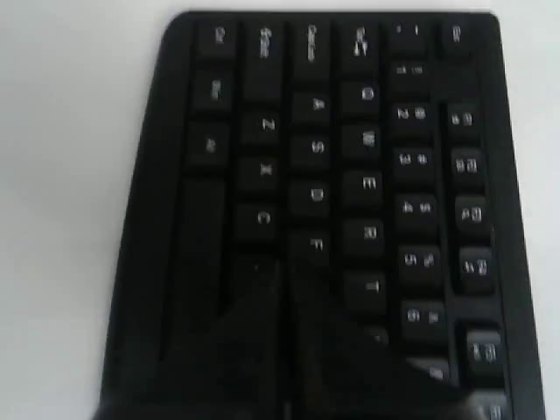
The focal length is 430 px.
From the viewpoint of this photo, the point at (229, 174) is 16.1 cm away.
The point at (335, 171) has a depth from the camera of 16.0 cm.
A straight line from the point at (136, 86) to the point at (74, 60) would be 3.1 cm long.
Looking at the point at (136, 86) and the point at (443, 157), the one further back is the point at (136, 86).
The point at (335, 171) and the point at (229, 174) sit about 3.9 cm from each other.
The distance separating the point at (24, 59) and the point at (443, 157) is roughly 18.2 cm.
